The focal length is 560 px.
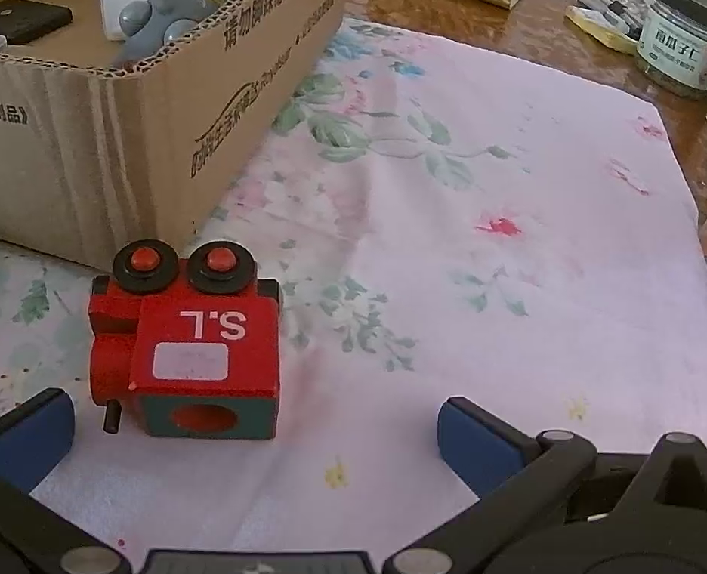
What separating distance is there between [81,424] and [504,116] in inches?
9.79

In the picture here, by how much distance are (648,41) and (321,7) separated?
0.280 m

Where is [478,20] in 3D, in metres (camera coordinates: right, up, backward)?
(0.104, 0.202, -0.395)

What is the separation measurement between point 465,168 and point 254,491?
168mm

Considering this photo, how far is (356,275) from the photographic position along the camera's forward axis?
190 millimetres

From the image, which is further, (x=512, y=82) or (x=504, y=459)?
(x=512, y=82)

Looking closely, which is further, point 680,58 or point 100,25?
point 680,58

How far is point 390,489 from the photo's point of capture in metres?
0.140

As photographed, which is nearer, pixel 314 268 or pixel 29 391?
pixel 29 391

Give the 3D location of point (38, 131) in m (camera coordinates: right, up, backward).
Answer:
(-0.082, 0.042, -0.128)

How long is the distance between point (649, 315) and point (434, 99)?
0.511 feet

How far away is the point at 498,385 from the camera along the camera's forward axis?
0.168 m

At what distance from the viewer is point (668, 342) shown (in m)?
0.190

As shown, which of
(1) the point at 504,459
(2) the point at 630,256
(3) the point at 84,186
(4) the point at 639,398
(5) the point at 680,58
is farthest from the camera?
(5) the point at 680,58

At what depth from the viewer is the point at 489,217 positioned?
0.222 metres

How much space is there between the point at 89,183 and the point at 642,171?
0.874 feet

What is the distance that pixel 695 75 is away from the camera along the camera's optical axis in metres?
0.356

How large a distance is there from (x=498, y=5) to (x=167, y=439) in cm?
43.8

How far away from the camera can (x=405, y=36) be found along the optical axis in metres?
0.338

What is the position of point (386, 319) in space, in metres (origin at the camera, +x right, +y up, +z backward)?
(0.011, -0.010, -0.179)

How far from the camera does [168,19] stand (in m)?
0.196

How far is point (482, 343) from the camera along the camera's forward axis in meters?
0.178

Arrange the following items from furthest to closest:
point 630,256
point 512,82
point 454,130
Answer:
1. point 512,82
2. point 454,130
3. point 630,256
